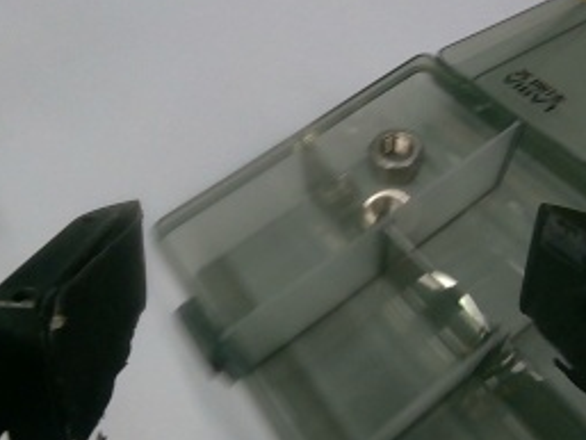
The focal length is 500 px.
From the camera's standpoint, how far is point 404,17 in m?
0.271

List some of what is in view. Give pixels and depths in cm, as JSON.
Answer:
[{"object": "box", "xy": [281, 265], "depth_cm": 20.4}, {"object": "nut", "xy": [395, 149], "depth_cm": 21.8}]

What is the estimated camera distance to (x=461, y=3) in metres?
0.271

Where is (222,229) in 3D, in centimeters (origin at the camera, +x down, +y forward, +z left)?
(0.3, 19.5, 2.8)

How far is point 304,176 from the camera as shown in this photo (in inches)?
7.96

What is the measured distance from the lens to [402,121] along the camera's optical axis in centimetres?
21.8

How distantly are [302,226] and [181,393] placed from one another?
3.17 inches

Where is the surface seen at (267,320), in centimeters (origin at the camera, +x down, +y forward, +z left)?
(3.2, 16.1, 0.8)

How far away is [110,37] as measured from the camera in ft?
0.962

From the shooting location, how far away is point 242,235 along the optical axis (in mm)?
208

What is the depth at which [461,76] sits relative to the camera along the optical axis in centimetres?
19.6

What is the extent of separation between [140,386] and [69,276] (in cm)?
13.1

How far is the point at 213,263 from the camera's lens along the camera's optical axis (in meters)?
0.207

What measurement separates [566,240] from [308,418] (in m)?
0.119

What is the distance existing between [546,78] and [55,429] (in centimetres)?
23.5

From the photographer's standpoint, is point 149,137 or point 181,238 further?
point 149,137

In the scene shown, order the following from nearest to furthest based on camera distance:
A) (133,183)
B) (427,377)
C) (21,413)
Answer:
(21,413) → (427,377) → (133,183)

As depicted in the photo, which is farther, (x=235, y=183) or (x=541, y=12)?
(x=541, y=12)
